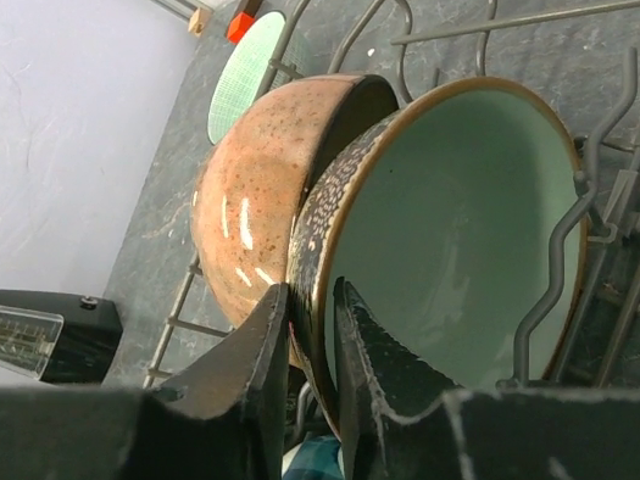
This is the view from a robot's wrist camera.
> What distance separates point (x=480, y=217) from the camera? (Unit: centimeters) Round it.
~19 cm
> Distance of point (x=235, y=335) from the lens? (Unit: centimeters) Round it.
~10 cm
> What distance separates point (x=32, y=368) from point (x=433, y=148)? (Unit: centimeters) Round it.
~58 cm
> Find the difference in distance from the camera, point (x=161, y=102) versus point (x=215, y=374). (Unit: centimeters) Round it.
~74 cm
